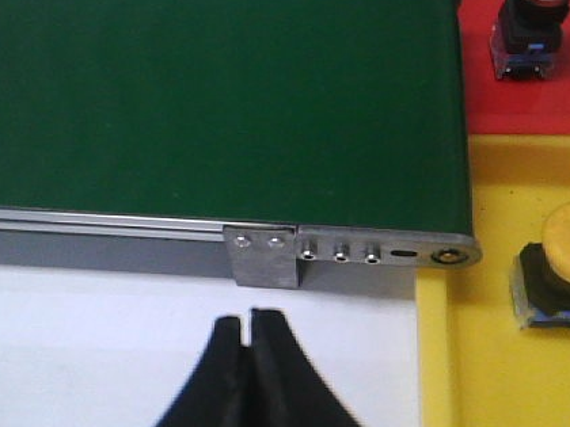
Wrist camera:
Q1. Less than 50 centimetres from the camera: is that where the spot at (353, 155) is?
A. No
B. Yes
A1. B

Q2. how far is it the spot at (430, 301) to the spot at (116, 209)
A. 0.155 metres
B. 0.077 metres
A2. A

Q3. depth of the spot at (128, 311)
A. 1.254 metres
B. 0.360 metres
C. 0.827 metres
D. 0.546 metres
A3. B

